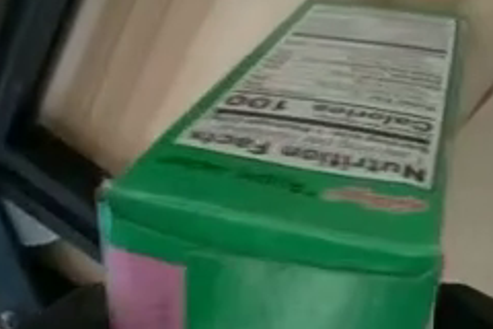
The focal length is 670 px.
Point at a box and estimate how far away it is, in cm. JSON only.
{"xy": [272, 214], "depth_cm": 7.7}
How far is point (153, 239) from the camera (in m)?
0.081
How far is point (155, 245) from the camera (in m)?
0.081
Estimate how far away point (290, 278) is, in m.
0.077
